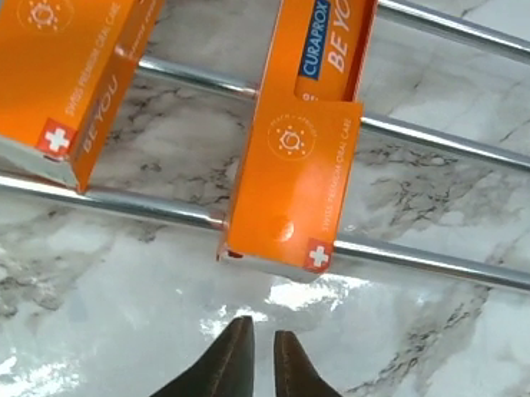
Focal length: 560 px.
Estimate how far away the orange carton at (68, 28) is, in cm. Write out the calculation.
Physical size ~ 4.6 cm
Opposite edges: (4, 1), (137, 58)
Apparent size = sqrt((137 - 4)**2 + (58 - 1)**2) = 145 px
Depth = focal length * physical size / apparent size = 560 * 4.6 / 145 = 17.8 cm
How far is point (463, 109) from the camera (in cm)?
28.3
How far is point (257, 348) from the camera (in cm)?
23.9
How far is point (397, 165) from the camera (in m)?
0.269
